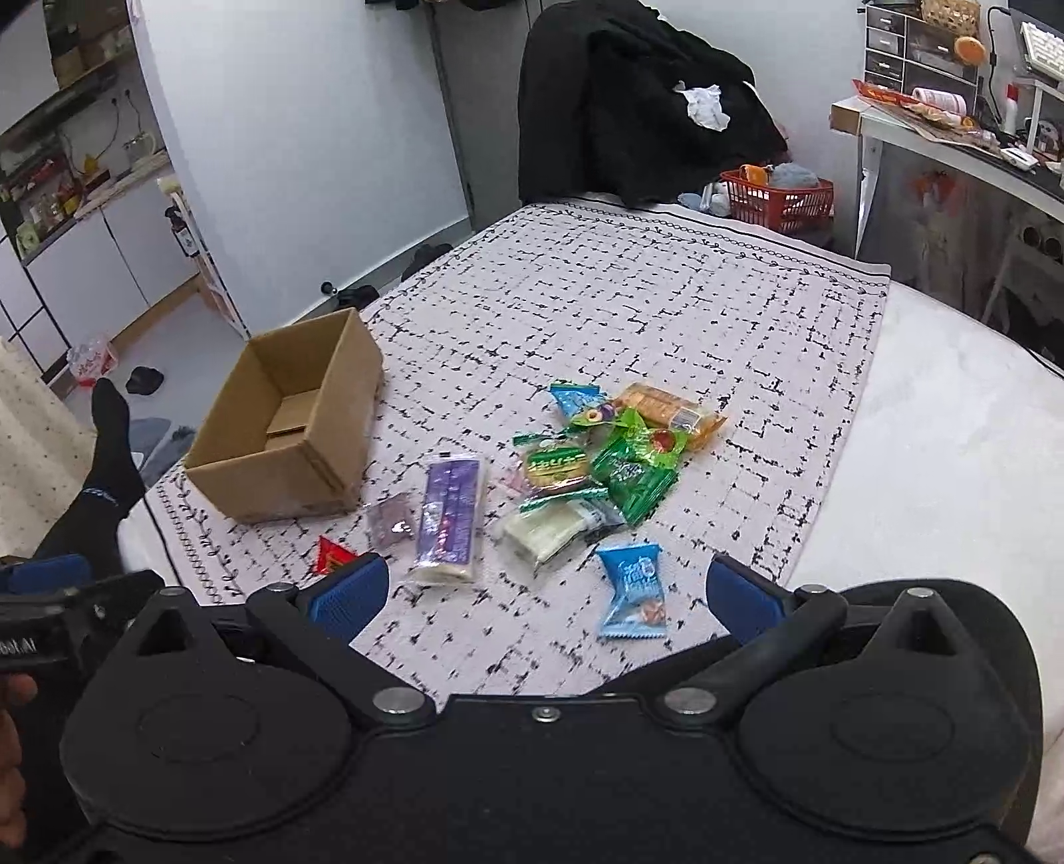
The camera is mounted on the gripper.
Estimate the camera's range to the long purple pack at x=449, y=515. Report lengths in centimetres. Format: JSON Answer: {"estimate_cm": 37.6}
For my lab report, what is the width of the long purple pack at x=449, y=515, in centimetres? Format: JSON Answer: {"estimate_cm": 4.7}
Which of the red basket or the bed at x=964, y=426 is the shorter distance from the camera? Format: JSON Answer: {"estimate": "bed"}
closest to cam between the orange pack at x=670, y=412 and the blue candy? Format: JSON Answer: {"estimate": "blue candy"}
